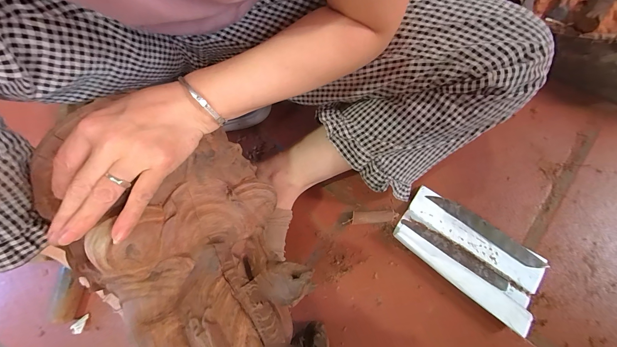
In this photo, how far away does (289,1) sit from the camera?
1.032 ft

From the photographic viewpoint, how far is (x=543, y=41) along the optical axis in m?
0.274

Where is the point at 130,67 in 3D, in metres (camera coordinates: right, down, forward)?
(-0.201, -0.120, 0.304)

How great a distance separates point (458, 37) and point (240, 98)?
0.780 ft

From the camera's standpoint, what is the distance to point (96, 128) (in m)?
0.206

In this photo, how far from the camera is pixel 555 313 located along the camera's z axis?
1.280 ft

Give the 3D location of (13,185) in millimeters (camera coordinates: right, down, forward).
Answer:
(-268, 11, 244)

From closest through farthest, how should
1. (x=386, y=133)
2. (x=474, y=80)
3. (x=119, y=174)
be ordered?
(x=119, y=174) → (x=474, y=80) → (x=386, y=133)

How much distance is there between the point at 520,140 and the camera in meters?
0.475

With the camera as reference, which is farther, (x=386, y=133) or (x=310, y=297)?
(x=310, y=297)

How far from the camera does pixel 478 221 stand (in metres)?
0.426

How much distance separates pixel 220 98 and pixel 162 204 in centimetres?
11.3

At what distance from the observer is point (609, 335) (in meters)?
0.383

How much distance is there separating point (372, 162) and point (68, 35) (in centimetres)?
34.5

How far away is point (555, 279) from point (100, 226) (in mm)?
578

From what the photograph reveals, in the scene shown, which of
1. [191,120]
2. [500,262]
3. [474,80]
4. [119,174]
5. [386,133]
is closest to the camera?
[119,174]

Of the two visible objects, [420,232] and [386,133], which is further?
[420,232]

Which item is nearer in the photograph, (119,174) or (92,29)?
(119,174)

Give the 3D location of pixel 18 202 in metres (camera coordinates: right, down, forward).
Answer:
(-0.280, 0.028, 0.260)

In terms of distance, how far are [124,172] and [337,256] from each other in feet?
1.038

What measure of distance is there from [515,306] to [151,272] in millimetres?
475

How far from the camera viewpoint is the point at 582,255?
41.9 cm

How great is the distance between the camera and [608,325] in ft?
1.266
